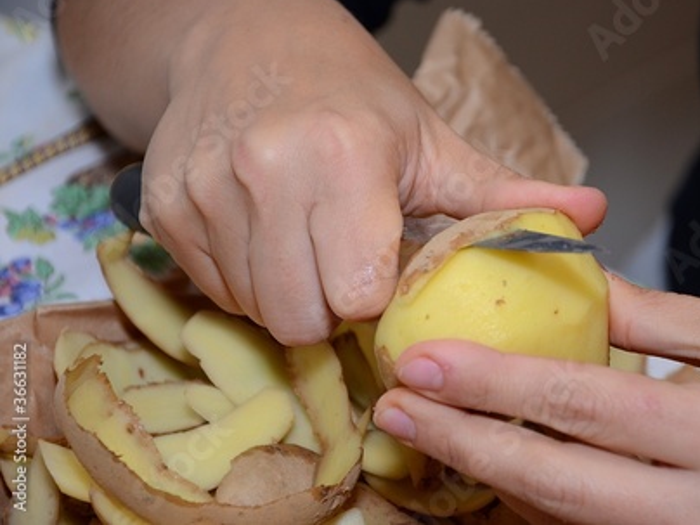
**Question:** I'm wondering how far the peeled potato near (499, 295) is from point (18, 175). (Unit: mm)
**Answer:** Close to 305mm.

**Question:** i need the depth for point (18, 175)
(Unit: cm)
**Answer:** Roughly 69.3cm.

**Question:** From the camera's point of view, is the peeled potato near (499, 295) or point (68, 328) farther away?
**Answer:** The more distant is point (68, 328).

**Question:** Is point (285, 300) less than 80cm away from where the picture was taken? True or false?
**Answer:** true

